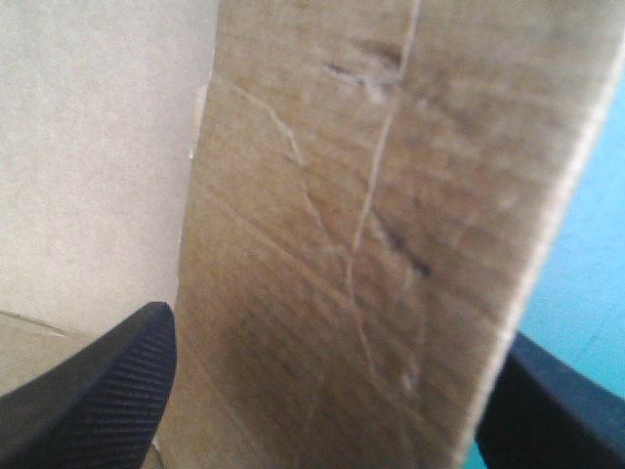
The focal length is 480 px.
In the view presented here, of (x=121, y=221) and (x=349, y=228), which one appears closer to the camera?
(x=349, y=228)

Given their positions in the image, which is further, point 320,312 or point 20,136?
point 20,136

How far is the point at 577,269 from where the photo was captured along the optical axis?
17.1 centimetres

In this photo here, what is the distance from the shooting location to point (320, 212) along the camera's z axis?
94 mm

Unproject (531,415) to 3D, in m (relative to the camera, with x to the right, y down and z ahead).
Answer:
(0.039, 0.036, 0.086)

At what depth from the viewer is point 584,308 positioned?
0.174m

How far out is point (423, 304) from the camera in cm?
7.6

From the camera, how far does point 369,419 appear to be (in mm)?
86

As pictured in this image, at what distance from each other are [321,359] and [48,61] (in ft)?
0.474

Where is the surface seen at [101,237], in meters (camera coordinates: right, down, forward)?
(-0.081, 0.010, 0.187)

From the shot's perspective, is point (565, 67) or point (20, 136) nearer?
point (565, 67)

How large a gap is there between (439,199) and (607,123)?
0.381 feet

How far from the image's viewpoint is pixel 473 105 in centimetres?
6.8

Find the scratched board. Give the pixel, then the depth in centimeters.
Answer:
[371, 225], 8.3 centimeters

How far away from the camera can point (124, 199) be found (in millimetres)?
181

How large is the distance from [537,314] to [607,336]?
2.6 cm

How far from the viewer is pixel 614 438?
68mm

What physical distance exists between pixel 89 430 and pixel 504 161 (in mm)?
77
